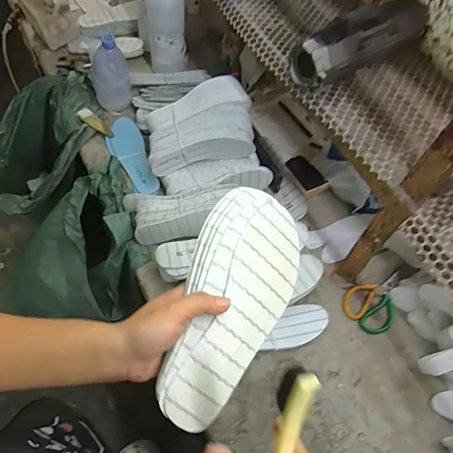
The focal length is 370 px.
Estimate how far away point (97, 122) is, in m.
0.95
